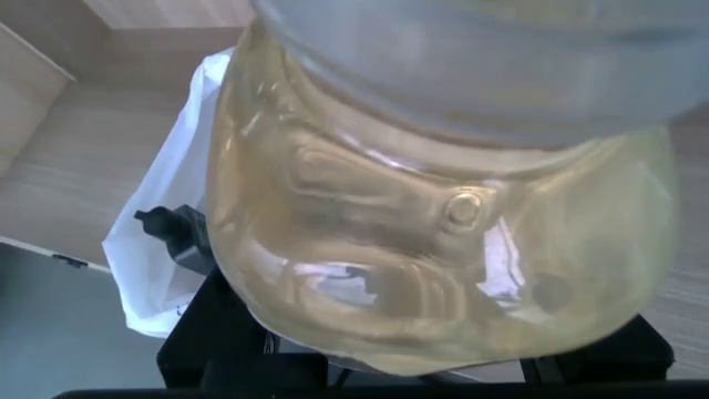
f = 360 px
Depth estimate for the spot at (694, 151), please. I'd say 15.1 in.
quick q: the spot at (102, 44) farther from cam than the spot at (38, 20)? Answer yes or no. Yes.
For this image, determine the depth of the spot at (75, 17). Approximately 28.3 in.
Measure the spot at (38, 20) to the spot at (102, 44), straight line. Straight line: 4.5 in.
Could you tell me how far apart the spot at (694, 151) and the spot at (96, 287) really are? About 70.9 in.
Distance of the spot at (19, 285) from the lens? Depth: 61.8 in.
